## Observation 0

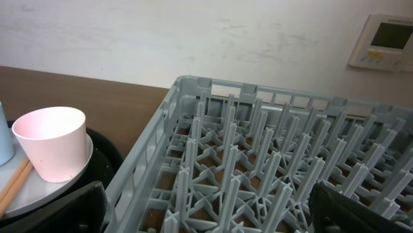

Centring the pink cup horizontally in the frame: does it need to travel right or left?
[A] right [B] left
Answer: [A]
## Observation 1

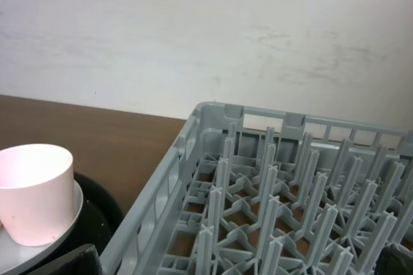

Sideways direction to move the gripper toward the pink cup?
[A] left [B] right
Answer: [A]
